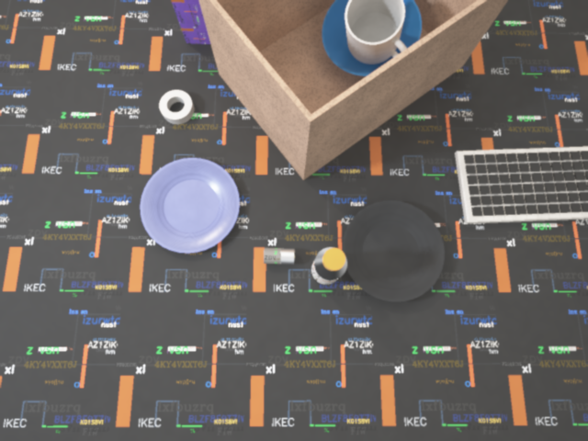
| the plate located at <189, 205> depth from viewpoint (centimetres) | 71.2 |
| the mug located at <374, 28> ↔ the plate located at <189, 205> distance (centimetres) | 45.0 |
| direct distance the point at <17, 251>–the point at <314, 64> (centimetres) | 61.4 |
| the battery located at <278, 255> camera range (centimetres) | 67.2 |
| the mug located at <374, 28> distance from lens (centimetres) | 73.7 |
| measured depth of the point at <17, 251> (centimetres) | 69.3 |
| viewer distance to the point at <458, 338> (centimetres) | 67.1 |
| lens-to-point at <490, 175> distance (centimetres) | 72.0 |
